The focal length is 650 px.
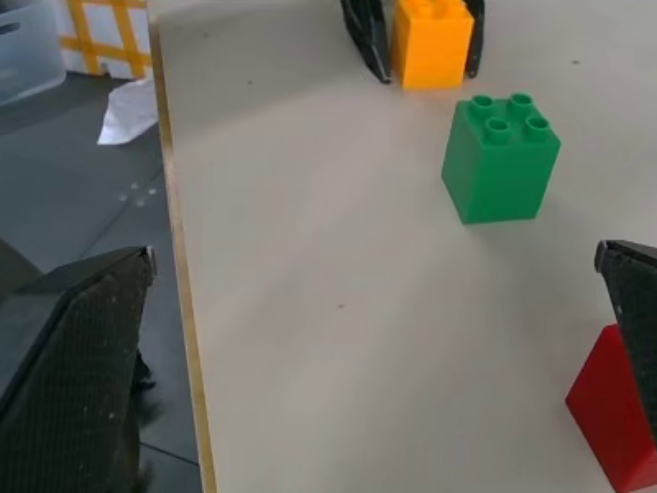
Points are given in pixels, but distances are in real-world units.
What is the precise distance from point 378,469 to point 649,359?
111 millimetres

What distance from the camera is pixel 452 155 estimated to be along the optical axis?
0.261 m

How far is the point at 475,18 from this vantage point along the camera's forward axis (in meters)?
0.333

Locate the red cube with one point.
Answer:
[615, 419]

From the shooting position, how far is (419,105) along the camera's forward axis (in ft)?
1.029

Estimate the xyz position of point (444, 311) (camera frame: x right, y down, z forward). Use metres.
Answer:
(0.040, 0.022, 0.225)

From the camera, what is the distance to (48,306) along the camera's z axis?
75mm

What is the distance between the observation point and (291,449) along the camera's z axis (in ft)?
0.617

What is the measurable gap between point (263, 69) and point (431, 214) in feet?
0.421

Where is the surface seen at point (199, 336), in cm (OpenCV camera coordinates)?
(-4.2, 2.9, 21.5)

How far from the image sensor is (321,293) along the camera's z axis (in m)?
0.229

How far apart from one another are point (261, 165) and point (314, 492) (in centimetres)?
14.3

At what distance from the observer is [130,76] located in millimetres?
1697

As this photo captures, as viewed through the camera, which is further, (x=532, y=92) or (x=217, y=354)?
(x=532, y=92)

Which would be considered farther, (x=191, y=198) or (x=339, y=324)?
(x=191, y=198)

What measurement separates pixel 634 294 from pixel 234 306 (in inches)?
5.97

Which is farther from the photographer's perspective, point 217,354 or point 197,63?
point 197,63

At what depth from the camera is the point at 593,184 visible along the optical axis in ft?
0.907
